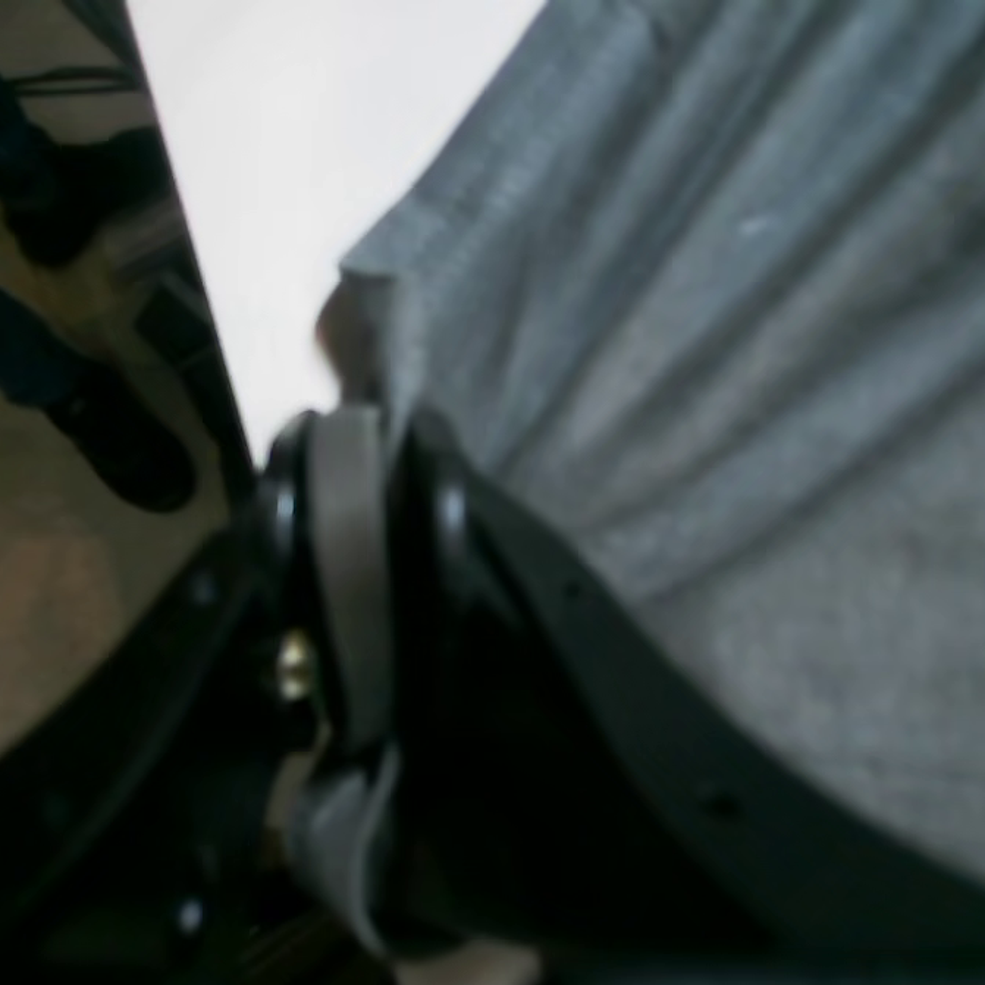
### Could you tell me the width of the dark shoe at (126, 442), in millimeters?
About 93 millimeters, judging by the image.

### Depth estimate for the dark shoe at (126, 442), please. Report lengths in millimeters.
I'd say 935 millimeters.

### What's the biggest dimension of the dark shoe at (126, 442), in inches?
Maybe 6.7 inches.

